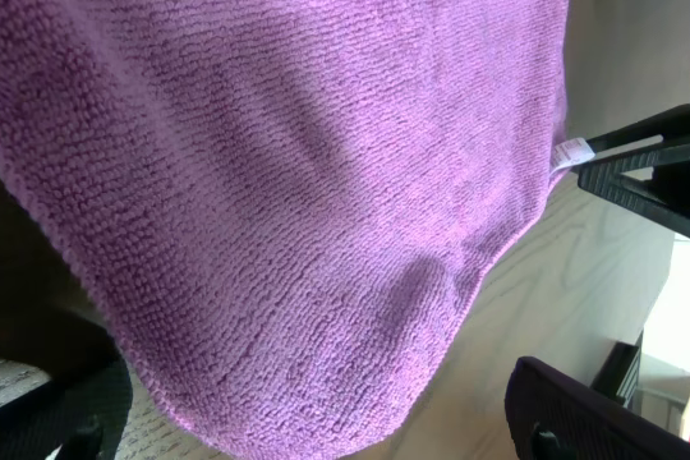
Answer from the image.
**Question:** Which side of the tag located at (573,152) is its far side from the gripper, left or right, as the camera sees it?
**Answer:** right

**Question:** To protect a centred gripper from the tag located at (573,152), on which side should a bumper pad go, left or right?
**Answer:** right

